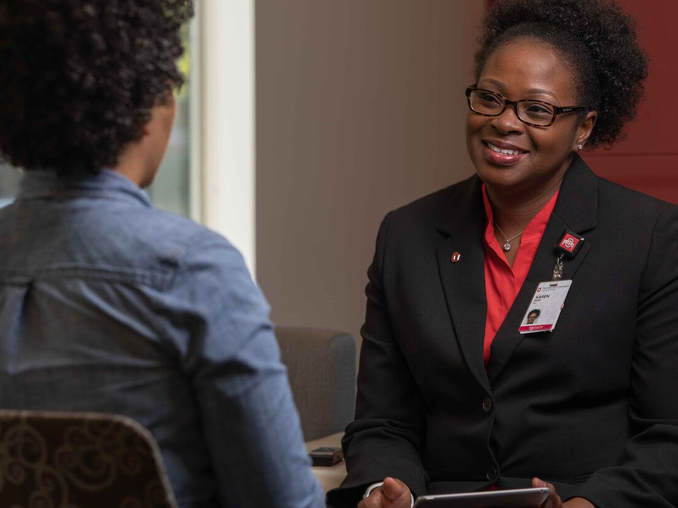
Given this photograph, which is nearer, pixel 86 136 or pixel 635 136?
pixel 86 136

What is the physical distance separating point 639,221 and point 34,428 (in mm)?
1424

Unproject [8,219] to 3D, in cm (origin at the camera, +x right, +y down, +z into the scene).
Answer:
(-39, -4, 116)

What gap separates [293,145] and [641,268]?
2419 mm

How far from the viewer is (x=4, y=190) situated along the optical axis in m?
4.26

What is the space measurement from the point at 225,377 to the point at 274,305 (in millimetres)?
3107

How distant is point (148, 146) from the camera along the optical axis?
1194 mm

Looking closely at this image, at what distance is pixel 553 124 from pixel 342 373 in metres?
1.07

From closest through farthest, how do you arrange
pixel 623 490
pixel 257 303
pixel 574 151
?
pixel 257 303
pixel 623 490
pixel 574 151

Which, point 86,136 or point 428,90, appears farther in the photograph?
point 428,90

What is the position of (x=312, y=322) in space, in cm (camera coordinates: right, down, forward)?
(-12, 30, 422)

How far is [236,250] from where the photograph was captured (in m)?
1.15

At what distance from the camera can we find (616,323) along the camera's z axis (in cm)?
195

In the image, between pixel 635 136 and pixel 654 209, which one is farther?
pixel 635 136

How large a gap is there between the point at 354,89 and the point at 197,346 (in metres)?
3.32

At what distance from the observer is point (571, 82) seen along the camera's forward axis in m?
2.09

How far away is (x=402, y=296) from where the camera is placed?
2.12m

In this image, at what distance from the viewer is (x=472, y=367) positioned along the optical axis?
1950mm

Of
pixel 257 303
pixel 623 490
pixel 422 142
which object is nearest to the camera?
pixel 257 303

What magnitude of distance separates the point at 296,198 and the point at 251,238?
0.88 ft

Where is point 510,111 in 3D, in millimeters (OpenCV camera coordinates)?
(369, -308, 2050)

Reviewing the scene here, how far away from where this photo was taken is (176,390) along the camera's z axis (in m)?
1.07

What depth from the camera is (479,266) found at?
6.83 feet
